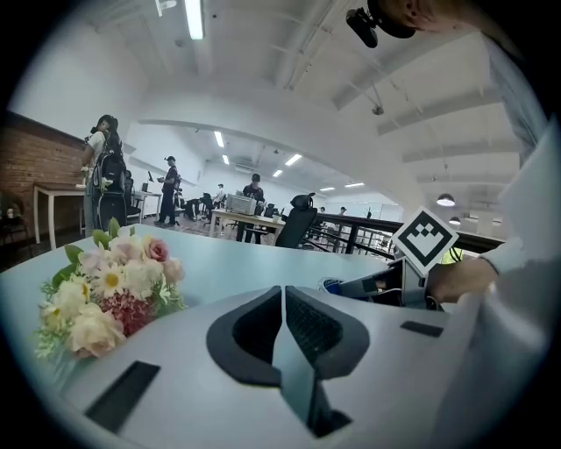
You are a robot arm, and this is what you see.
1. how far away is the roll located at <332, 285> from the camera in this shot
199mm.
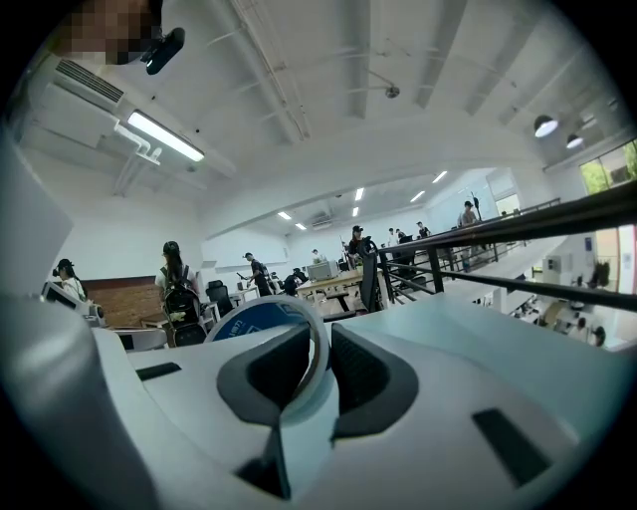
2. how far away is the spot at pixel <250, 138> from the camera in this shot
2198mm.
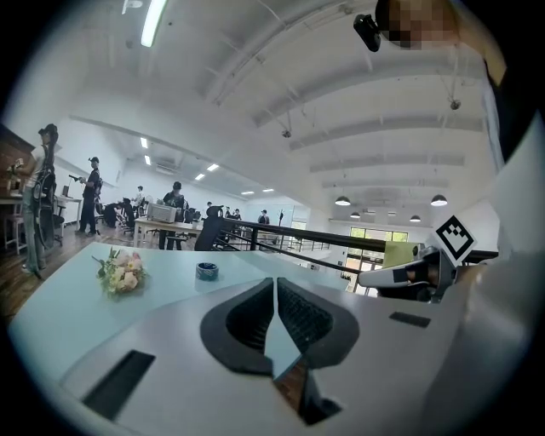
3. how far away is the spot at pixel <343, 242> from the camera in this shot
854mm.
